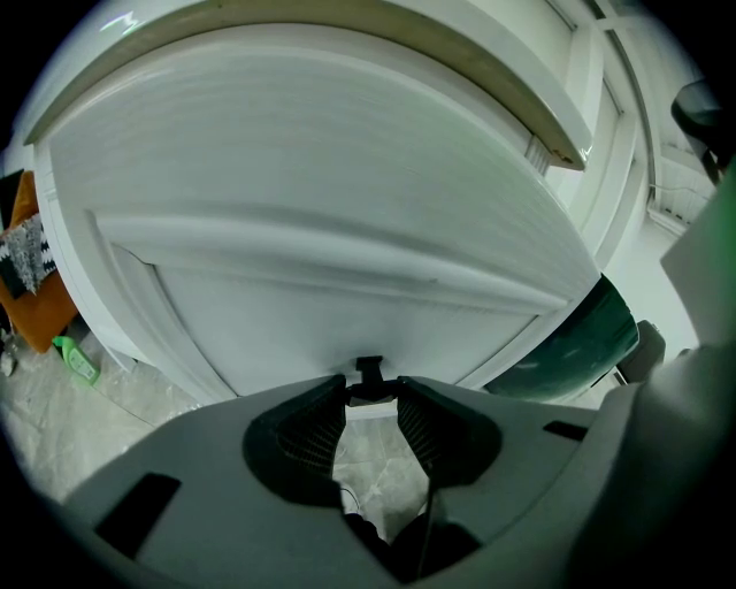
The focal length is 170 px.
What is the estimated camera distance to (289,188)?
4.2cm

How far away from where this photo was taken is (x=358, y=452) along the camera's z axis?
0.432 meters

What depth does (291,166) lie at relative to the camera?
3.9cm

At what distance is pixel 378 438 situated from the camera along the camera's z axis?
1.543 feet

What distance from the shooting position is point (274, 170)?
0.126 ft

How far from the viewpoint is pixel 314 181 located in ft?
0.139

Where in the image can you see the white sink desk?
[506, 45]
